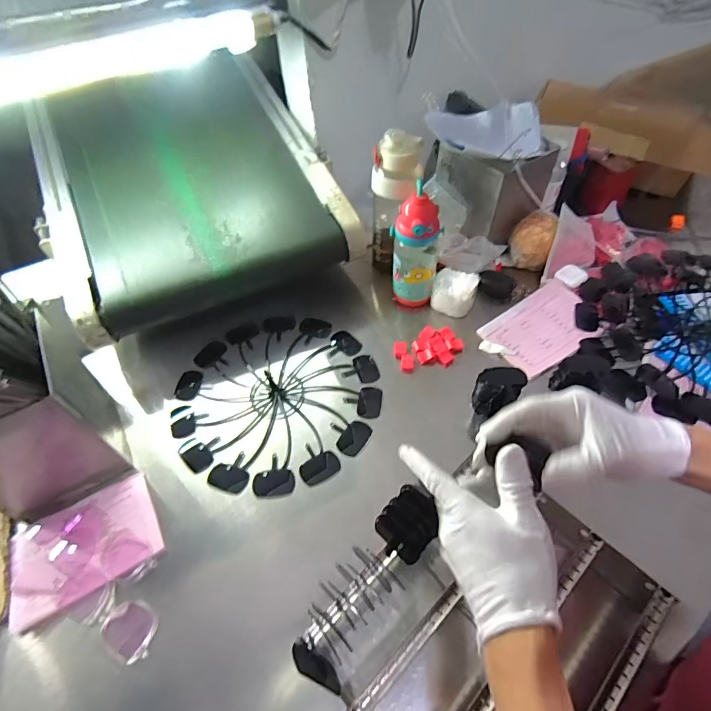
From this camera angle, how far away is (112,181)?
76.0 cm

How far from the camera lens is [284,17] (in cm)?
70.1

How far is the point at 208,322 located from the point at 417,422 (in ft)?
1.420

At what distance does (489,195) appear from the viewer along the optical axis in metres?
0.738

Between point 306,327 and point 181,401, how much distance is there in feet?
0.834

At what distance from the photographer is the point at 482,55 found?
0.898 m

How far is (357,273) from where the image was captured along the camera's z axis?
86.4cm

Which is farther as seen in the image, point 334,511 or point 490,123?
point 490,123

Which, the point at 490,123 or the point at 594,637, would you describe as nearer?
the point at 594,637

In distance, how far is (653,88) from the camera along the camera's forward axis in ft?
4.534

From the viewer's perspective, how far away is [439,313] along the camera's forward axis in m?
0.776

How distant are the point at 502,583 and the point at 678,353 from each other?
22.48 inches

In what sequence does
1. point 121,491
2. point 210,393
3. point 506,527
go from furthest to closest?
1. point 210,393
2. point 121,491
3. point 506,527

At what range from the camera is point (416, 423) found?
63.9cm

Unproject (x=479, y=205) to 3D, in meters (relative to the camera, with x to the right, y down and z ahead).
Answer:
(0.226, -0.272, 0.773)

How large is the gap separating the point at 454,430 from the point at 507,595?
0.333m

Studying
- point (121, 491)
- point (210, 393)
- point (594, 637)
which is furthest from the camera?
point (210, 393)

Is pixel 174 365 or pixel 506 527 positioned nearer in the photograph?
pixel 506 527

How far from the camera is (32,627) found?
495 mm

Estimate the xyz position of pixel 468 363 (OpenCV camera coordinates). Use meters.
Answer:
(0.187, 0.013, 0.700)

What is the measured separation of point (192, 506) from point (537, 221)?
81.6cm

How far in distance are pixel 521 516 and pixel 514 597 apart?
5.6cm

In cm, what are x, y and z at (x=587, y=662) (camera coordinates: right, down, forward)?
(26.2, 34.7, 47.9)
